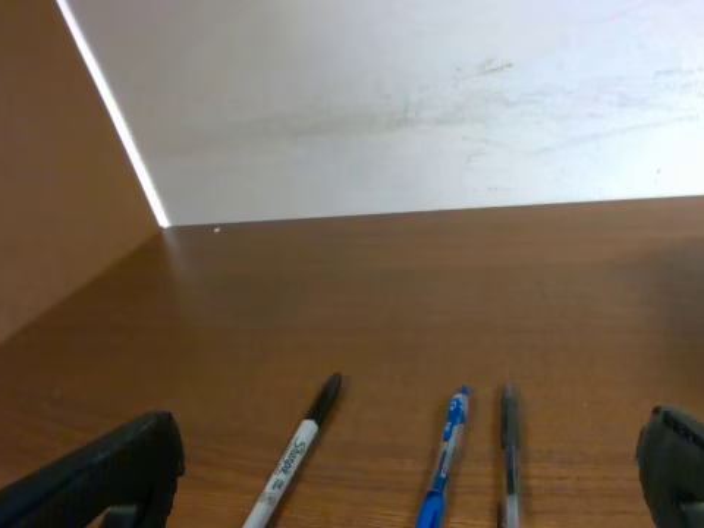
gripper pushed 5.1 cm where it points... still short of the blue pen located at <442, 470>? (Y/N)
Y
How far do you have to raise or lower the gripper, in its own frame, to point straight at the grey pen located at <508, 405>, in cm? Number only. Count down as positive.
14.7
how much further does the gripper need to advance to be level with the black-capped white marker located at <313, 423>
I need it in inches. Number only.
6.7
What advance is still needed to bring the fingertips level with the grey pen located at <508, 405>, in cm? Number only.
16.9
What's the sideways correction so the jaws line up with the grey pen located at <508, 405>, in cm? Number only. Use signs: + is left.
-6.1
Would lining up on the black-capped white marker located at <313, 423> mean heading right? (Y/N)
N
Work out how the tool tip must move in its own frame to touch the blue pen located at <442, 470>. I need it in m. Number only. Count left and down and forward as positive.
[-0.016, 0.158, 0.126]
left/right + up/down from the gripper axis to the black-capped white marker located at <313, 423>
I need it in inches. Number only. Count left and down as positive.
[2.7, 6.5]
